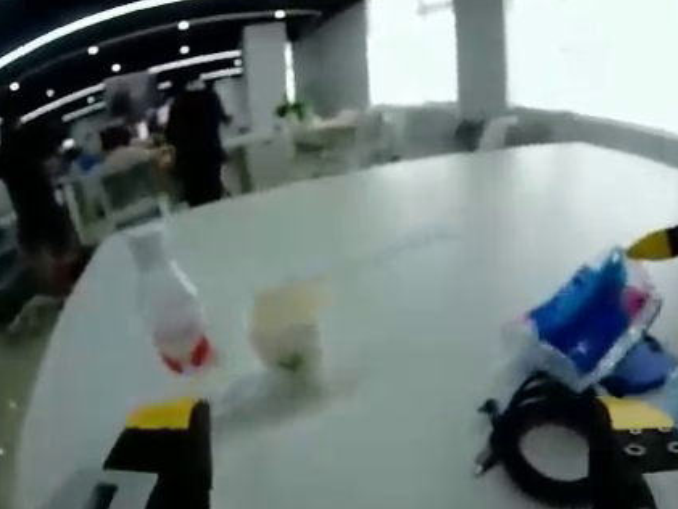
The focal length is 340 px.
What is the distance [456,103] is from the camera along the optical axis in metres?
3.00

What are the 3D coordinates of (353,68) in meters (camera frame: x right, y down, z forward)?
(0.121, -2.731, 4.515)

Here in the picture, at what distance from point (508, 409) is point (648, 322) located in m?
0.13

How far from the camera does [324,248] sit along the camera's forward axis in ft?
1.90

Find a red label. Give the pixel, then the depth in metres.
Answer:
[197, 355], 0.245 metres

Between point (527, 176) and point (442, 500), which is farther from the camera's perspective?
point (527, 176)

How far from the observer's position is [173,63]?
16.199 ft

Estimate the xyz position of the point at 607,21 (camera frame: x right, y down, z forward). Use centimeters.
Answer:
(173.7, -164.6, 136.9)

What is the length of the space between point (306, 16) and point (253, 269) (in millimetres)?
6511

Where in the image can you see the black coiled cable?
(545, 437)

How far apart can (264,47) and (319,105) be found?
4.746ft

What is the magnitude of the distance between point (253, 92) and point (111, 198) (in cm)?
389.2

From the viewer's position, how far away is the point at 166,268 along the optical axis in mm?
229

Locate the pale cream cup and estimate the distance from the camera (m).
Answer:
(287,324), 0.276 m

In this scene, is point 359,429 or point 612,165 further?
point 612,165

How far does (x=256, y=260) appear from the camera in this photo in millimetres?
573

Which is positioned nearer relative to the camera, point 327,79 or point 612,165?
point 612,165

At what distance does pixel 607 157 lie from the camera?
1.22 meters

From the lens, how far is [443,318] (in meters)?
0.37

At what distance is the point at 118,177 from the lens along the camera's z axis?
1.88 metres
